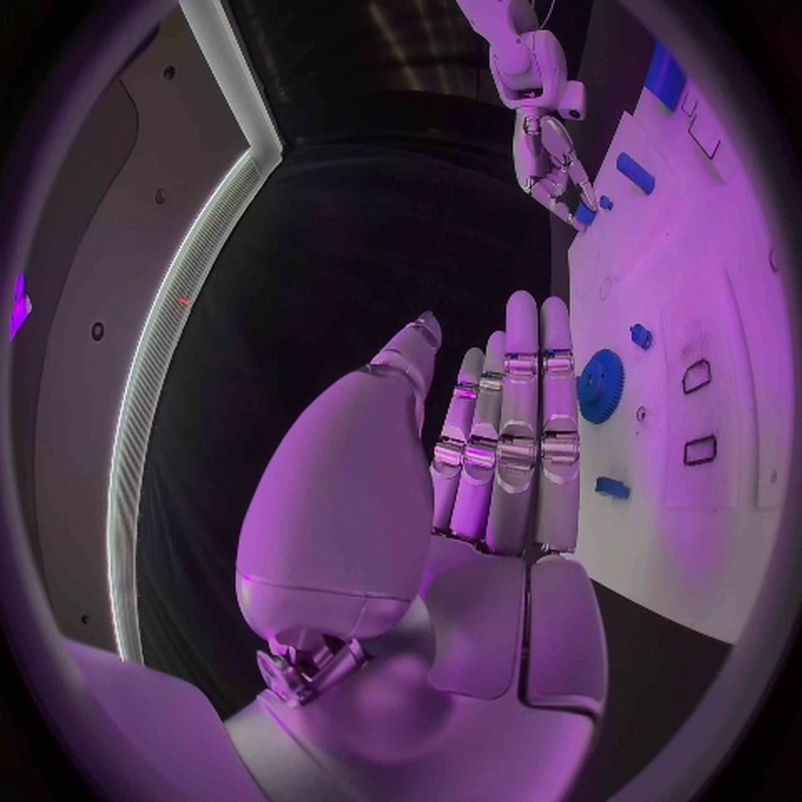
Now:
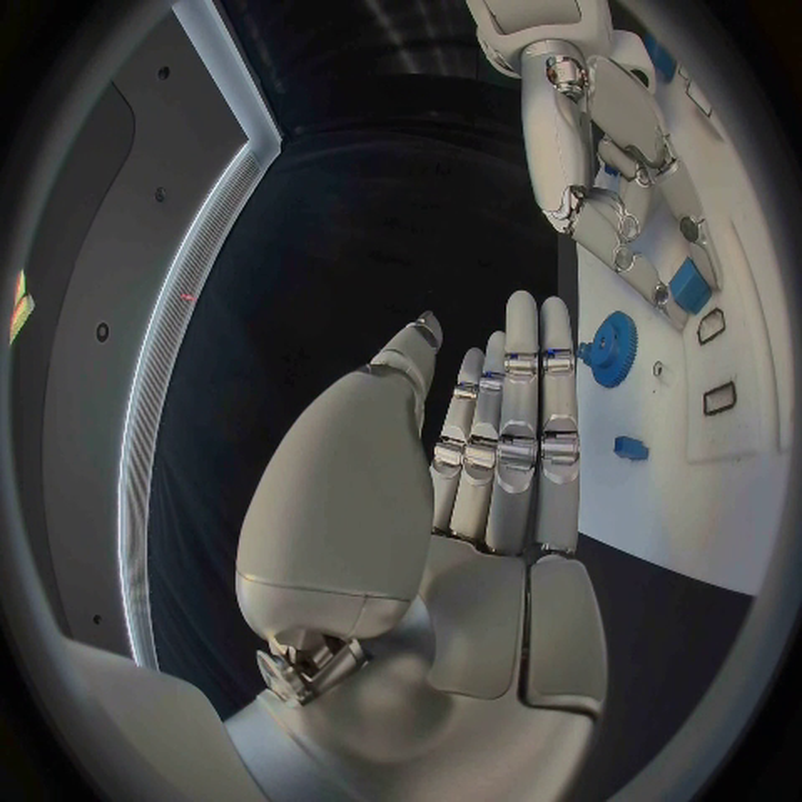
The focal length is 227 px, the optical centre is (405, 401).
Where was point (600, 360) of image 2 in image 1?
[587, 397]
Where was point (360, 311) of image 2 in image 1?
[354, 327]
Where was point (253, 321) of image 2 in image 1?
[248, 330]
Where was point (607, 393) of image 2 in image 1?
[592, 430]
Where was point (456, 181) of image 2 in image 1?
[454, 200]
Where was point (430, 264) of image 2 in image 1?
[425, 283]
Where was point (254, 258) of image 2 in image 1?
[252, 265]
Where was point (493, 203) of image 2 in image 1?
[490, 223]
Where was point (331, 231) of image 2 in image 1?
[328, 244]
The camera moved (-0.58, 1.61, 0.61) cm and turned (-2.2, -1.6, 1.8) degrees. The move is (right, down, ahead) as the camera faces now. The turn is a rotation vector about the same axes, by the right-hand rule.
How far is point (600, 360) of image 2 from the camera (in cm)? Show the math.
Match in image 1: (587, 397)
Lens distortion: too large to triangulate
Depth ≈ 17.3 cm
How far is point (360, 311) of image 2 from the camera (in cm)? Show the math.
Match in image 1: (354, 327)
Lens distortion: too large to triangulate
Depth ≈ 65.6 cm
